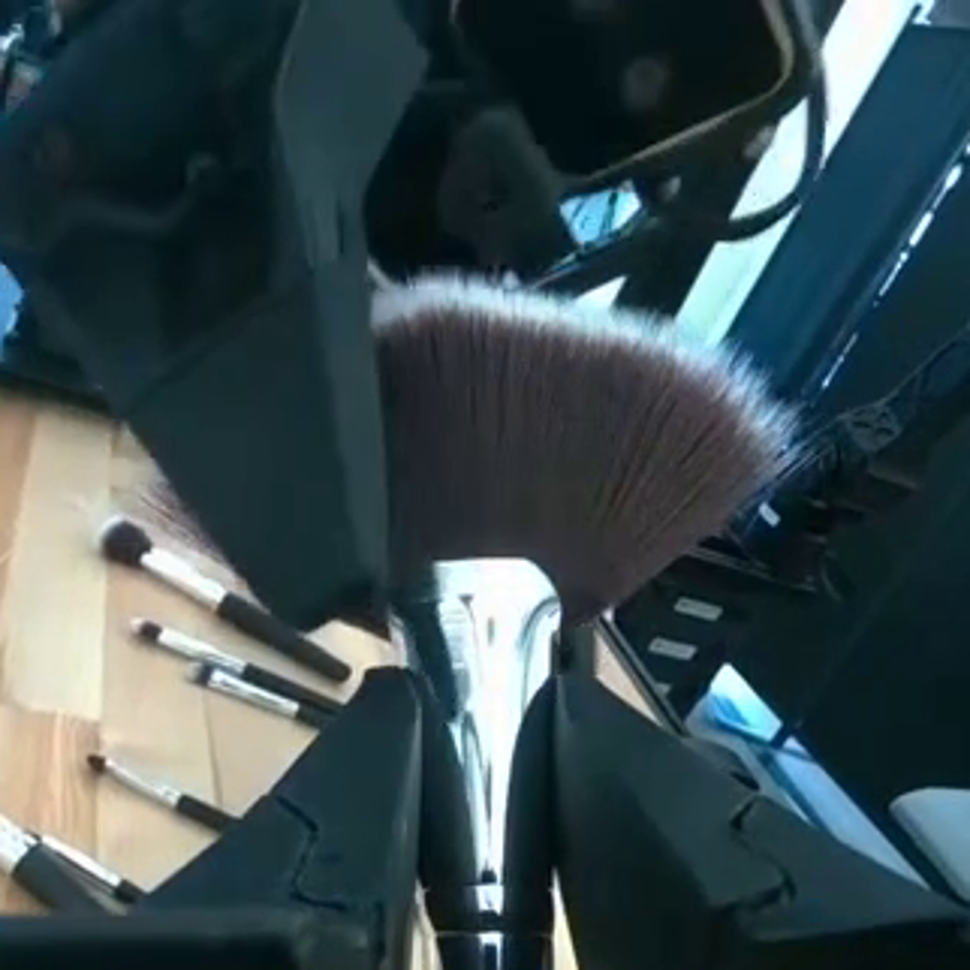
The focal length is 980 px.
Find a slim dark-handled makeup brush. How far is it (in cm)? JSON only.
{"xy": [128, 543], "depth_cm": 47.5}
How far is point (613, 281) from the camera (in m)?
0.648
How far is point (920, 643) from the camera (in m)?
2.223
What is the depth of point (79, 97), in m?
0.108
